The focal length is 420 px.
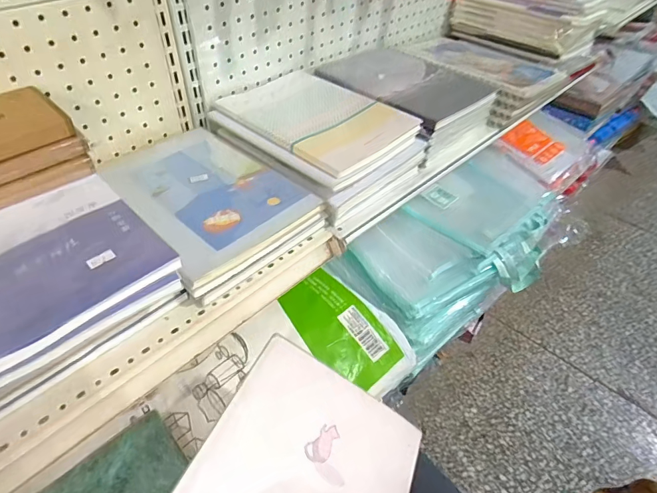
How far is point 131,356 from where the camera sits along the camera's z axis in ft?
1.195

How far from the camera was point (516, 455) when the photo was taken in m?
1.069

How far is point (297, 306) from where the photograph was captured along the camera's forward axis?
619mm

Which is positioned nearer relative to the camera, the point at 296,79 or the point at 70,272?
the point at 70,272

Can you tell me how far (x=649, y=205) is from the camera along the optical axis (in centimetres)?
177.5

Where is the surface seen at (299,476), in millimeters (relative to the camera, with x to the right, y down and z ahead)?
(-25, 194, 353)

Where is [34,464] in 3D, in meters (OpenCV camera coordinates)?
(-0.224, 0.166, 0.309)

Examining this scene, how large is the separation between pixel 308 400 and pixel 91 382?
18.9 centimetres

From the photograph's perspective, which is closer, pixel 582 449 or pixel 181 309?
pixel 181 309

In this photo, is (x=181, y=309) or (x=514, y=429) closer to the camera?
(x=181, y=309)

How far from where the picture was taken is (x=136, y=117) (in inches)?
21.67

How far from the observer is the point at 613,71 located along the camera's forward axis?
4.603ft

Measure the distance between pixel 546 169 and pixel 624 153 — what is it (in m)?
1.323

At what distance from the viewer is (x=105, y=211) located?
38.6 centimetres

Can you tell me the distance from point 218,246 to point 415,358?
35.8 centimetres

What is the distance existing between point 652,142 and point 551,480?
5.467 ft

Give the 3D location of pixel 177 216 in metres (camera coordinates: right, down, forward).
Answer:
(-0.167, -0.032, 0.453)

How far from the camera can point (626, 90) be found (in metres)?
1.227

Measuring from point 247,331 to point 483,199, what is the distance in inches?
21.84

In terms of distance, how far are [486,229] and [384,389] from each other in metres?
0.366

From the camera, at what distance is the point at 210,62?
0.591 m

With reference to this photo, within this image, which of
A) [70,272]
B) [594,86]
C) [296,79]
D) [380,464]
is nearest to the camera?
[70,272]

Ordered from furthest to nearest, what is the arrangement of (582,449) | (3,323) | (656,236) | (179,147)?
1. (656,236)
2. (582,449)
3. (179,147)
4. (3,323)
